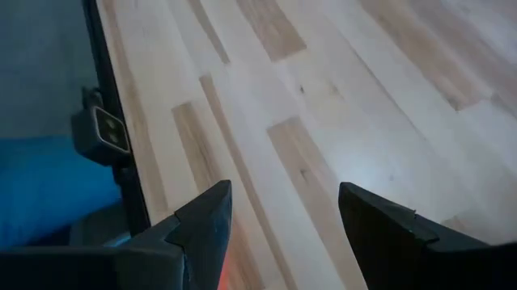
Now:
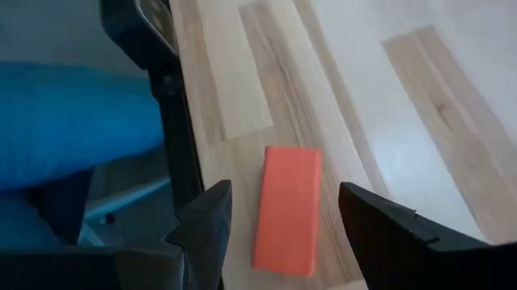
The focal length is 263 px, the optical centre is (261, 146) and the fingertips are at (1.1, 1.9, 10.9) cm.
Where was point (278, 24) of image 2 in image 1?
[199, 121]
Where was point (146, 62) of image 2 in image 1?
[108, 162]
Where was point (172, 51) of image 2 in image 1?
[126, 152]
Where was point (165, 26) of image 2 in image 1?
[119, 137]
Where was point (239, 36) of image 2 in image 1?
[173, 132]
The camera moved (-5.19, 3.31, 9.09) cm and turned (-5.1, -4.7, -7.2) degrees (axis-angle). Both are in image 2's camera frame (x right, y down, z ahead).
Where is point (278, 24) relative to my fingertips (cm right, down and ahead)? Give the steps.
In image 1: (199, 121)
Lens distortion: small
Corrected for the turn = (199, 121) rotated by (5.1, 4.7, 7.2) degrees = (226, 91)
Parallax in y = 91 - 24 = 67 px
Pixels from centre = 91 - 146 = -55 px
Depth = (focal length * move down - pixels from centre * move ahead) / parallax = (263 * 3.31 - (-55) * 9.09) / 67 = (870.53 - (-499.95)) / 67 = 1370.48 / 67 = 20.5 cm
Right of the camera = (x - centre x) * depth / focal length = (278 - 261) * 20.5 / 263 = 1.3 cm
Down from the camera = (y - centre y) * depth / focal length = (24 - 146) * 20.5 / 263 = -9.5 cm
Offset = (right, down, depth) - fingertips = (1.3, -9.5, 20.5) - (1.1, 1.9, 10.9) = (0.2, -11.4, 9.6) cm
If I closed now, would that point be between the fingertips? no
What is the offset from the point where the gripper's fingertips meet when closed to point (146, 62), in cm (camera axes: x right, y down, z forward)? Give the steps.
In image 1: (108, 162)
Lens distortion: small
Corrected for the turn = (108, 162) rotated by (5.1, 4.7, 7.2) degrees = (136, 121)
Parallax in y = 121 - 62 = 59 px
Pixels from centre = 121 - 146 = -25 px
Depth = (focal length * move down - pixels from centre * move ahead) / parallax = (263 * 3.31 - (-25) * 9.09) / 59 = (870.53 - (-227.25)) / 59 = 1097.78 / 59 = 18.6 cm
Right of the camera = (x - centre x) * depth / focal length = (146 - 261) * 18.6 / 263 = -8.1 cm
Down from the camera = (y - centre y) * depth / focal length = (62 - 146) * 18.6 / 263 = -5.9 cm
Offset = (right, down, depth) - fingertips = (-8.1, -5.9, 18.6) - (1.1, 1.9, 10.9) = (-9.2, -7.8, 7.7) cm
If I closed now, would that point be between the fingertips? no
